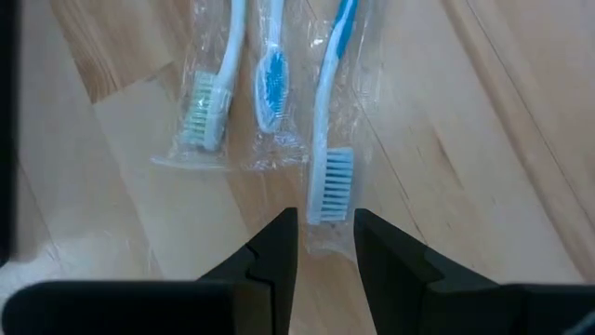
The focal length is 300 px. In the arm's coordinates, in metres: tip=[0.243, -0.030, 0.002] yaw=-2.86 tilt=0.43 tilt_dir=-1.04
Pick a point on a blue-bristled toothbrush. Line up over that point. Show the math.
Blue-bristled toothbrush: at (331, 168)
Where the gripper would land: (327, 216)
Error right in the picture ~ 0.001 m
Error up in the picture ~ 0.018 m
Picture right, in the arm's axes = (cos(yaw), sin(yaw)) = (cos(-2.86), sin(-2.86)) = (-0.961, -0.278)
Picture up, in the arm's axes = (-sin(yaw), cos(yaw)) = (0.278, -0.961)
Move = error right * picture right + error up * picture up = 0.001 * (-0.961, -0.278) + 0.018 * (0.278, -0.961) = (0.004, -0.018) m
Goal = tip + move = (0.243, -0.030) + (0.004, -0.018) = (0.247, -0.048) m
Distance to move = sqrt(0.004**2 + (-0.018)**2) = 0.018 m
Lined up to begin with (within 0.02 m)? 0.018 < 0.02, so yes
